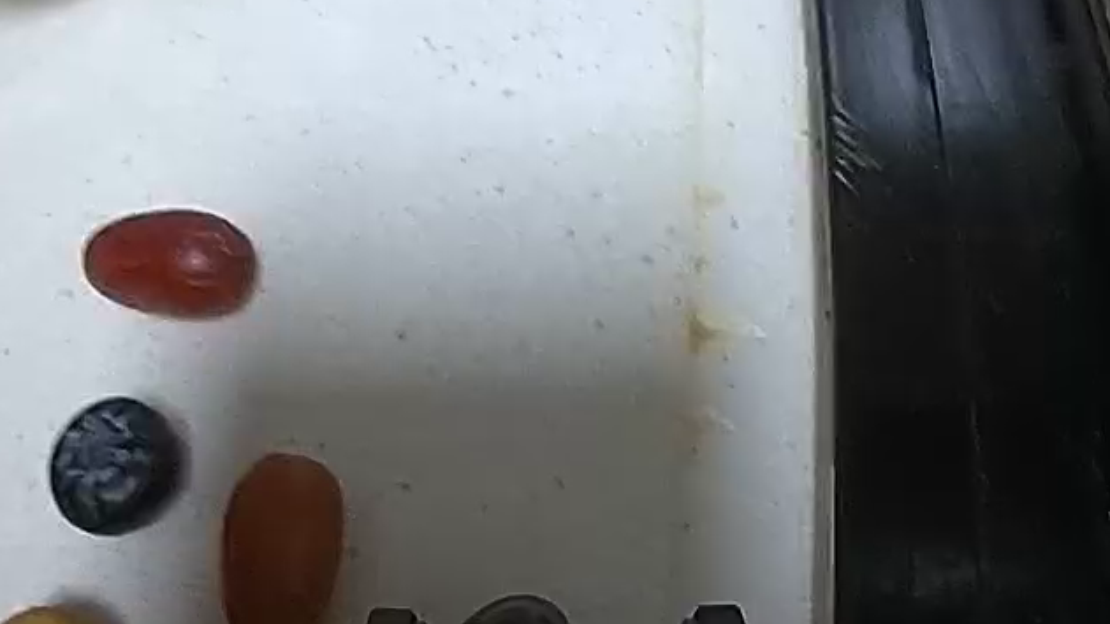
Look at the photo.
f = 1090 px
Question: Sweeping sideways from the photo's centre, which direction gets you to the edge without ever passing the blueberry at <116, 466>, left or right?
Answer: right

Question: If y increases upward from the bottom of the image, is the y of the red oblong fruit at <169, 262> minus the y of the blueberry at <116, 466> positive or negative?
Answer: positive

